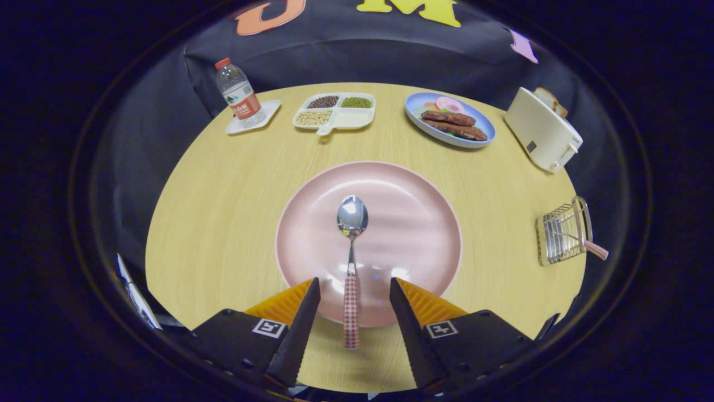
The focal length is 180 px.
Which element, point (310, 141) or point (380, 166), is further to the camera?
point (310, 141)

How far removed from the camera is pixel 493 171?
265 millimetres

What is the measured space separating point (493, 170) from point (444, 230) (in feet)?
0.66

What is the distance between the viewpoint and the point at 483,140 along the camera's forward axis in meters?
0.26

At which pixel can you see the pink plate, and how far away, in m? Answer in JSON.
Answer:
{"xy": [413, 223], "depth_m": 0.209}

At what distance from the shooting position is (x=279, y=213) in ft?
0.75

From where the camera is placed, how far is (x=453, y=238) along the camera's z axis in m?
0.18

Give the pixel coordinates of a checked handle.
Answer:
(596, 249)

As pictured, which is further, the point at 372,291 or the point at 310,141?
the point at 310,141

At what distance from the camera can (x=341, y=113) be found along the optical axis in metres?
0.31

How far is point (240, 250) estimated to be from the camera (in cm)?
20.3

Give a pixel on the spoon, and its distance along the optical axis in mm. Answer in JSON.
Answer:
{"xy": [351, 251], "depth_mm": 194}

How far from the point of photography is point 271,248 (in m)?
0.21

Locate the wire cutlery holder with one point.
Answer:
(560,234)

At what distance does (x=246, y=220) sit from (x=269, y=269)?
0.09m

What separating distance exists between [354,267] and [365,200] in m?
0.09

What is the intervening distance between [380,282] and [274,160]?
26.9 cm

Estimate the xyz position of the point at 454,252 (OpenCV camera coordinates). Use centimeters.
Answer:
(10.4, 6.0, 17.6)

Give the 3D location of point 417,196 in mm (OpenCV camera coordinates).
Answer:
(70, -13, 220)

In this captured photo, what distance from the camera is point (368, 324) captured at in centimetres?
13.4

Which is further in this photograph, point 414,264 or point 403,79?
point 403,79
